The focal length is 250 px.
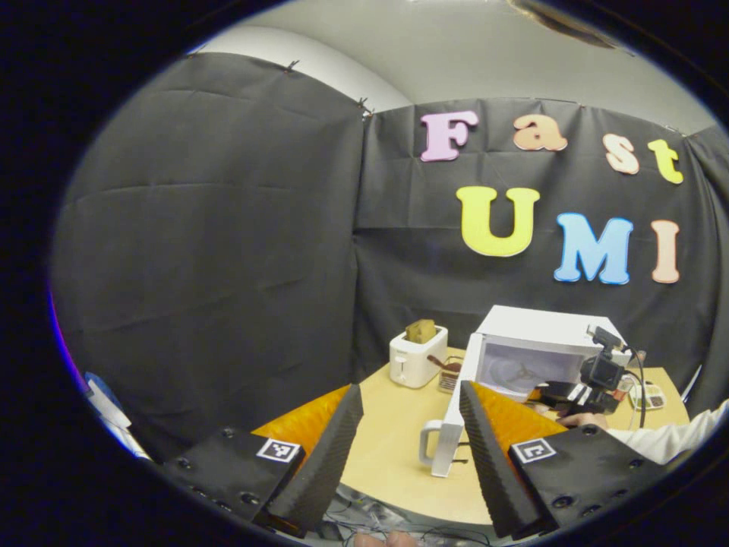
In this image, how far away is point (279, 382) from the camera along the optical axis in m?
0.828

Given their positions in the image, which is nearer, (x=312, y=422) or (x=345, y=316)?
(x=312, y=422)

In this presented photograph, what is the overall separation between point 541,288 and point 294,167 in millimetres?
1161

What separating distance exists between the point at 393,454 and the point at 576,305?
0.956m

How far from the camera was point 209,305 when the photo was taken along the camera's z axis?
653 millimetres

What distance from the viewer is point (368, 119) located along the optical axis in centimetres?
113.5

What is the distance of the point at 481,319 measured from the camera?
915mm

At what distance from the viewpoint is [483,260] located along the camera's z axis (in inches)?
36.38

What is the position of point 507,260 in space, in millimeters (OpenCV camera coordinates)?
(586, -67, 875)

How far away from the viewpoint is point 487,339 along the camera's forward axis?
52.4 cm

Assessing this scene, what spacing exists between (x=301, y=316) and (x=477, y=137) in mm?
1190

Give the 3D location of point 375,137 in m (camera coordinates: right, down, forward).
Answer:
(0.021, -0.836, 1.135)

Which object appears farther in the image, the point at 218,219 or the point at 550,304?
the point at 550,304

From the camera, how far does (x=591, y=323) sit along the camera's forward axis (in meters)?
0.476

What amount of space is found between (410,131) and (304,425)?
1348mm

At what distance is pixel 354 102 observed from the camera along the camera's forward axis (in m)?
1.046

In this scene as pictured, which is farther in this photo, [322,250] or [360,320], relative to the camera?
[360,320]

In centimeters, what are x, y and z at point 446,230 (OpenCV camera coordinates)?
(34.6, -21.3, 98.5)

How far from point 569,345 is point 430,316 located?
2.139ft

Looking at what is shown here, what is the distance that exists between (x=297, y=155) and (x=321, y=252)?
0.477 meters

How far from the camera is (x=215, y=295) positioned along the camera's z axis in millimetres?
670

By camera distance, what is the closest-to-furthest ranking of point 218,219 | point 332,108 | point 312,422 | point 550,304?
point 312,422, point 218,219, point 550,304, point 332,108

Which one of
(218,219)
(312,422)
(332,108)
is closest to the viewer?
(312,422)
